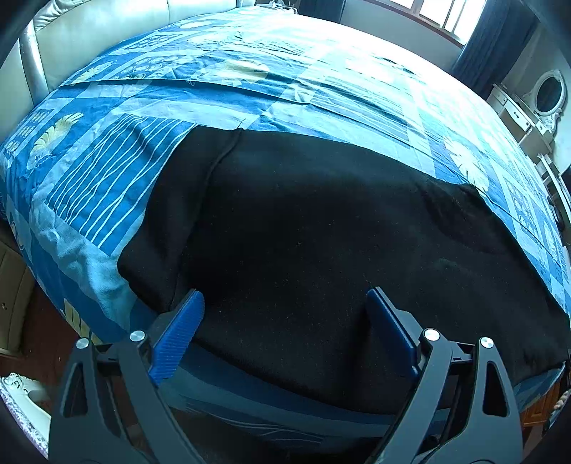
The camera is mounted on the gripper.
Range to the point at <194, 402>? Round it. Tell me briefly.
0.10 m or so.
Find the depth of the point at <276, 238>. Round it. Tell me briefly.
0.12 m, roughly.
How far off is the point at <340, 143> from whoever took this picture? Round it. Tell me briefly.
Estimated at 0.17 m.
Checking: how far is the point at <468, 178> from my camera right now? Round it. Answer in a sentence.
It's about 0.24 m away.
The point at <144, 190> vs the point at <413, 248>: is the first one farther from the camera?
yes
The point at <144, 190> and the point at <97, 227>: distance? Round it. Tell me briefly.
Estimated: 0.05 m.
